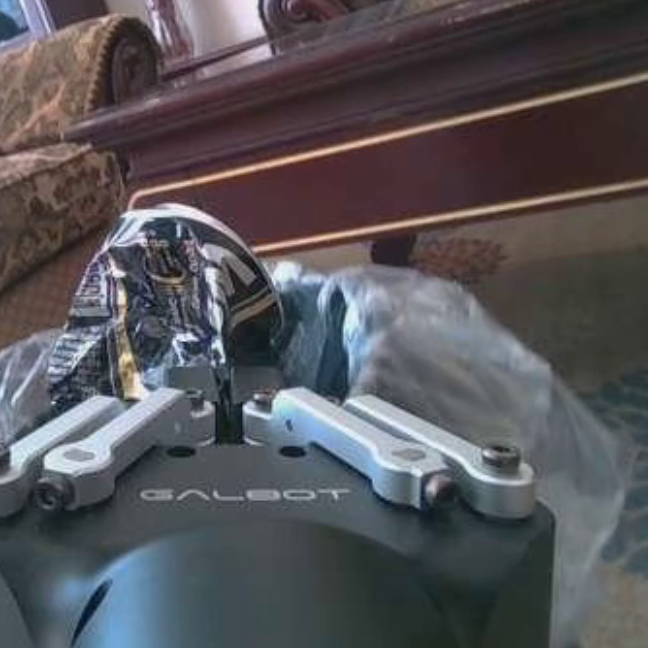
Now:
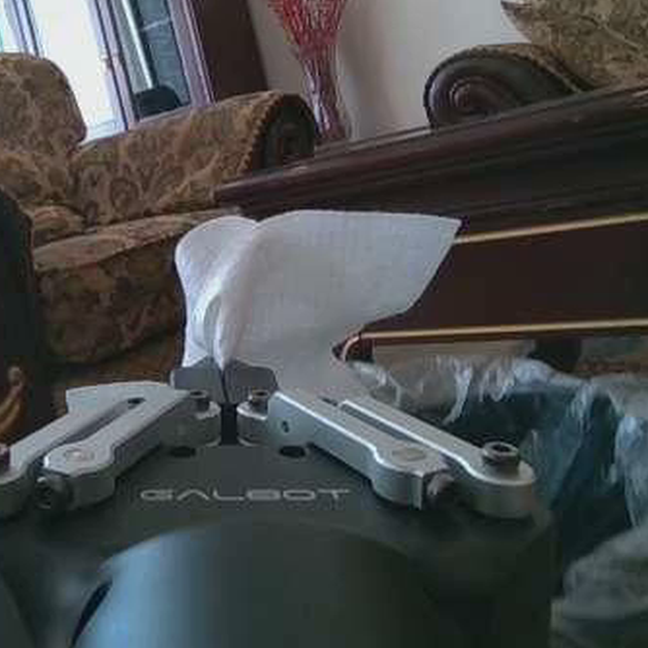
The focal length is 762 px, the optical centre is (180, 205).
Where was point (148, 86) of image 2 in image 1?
out of view
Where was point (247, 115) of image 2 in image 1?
[88, 43]
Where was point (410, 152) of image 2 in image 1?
[253, 78]
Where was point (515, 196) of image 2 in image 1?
[345, 112]
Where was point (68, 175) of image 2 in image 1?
out of view
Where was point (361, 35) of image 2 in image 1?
out of view
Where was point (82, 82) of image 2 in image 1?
out of view
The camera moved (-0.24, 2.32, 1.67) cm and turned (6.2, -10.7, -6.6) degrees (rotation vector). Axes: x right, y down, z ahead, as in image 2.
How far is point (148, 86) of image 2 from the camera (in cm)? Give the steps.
Same point in image 1: out of view, so can't triangulate
Estimated depth ~ 329.6 cm
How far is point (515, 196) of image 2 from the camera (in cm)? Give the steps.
Same point in image 1: (345, 112)
Lens distortion: small
Without the rotation = (345, 112) rotated by (-6.2, 10.7, 6.6) degrees = (506, 221)
Shift in y = 221 - 196 = 25 px
Pixels from centre = 221 - 205 = 16 px
Depth = (focal length * move down - pixels from centre * move ahead) / shift = (762 * 2.32 - 16 * 1.67) / 25 = (1767.84 - 26.72) / 25 = 1741.12 / 25 = 69.6 cm
